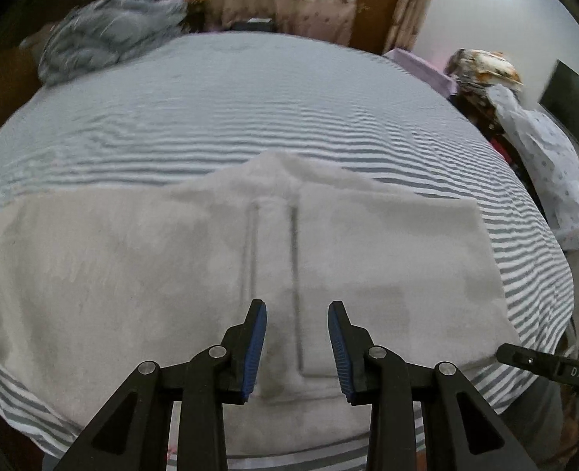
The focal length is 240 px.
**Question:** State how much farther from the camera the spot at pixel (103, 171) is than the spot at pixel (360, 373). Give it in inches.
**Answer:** 5.1 inches more distance.

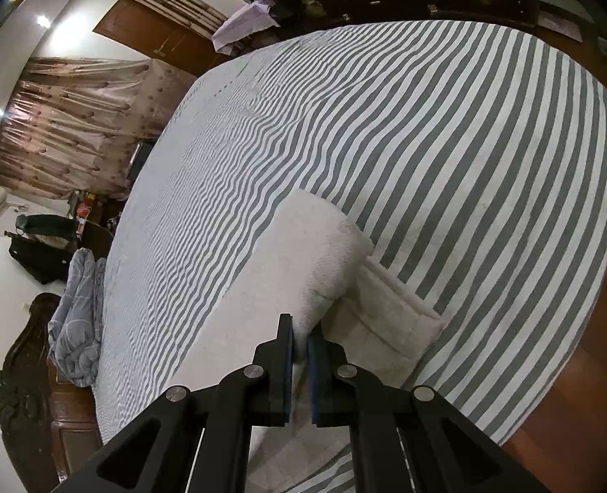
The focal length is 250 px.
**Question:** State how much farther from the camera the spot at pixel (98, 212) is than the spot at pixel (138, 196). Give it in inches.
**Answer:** 53.3 inches more distance.

